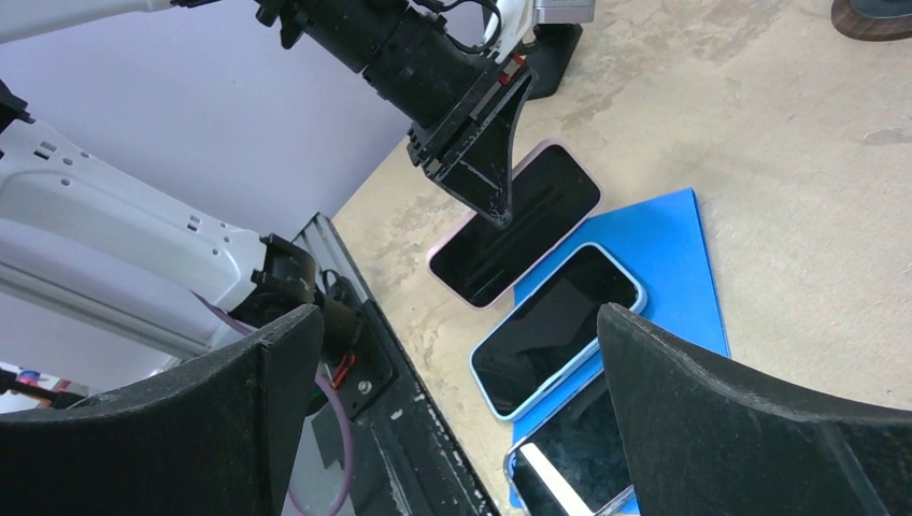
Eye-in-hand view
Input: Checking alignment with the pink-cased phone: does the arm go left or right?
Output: Right
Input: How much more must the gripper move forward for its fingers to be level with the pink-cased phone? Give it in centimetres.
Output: Approx. 22.0cm
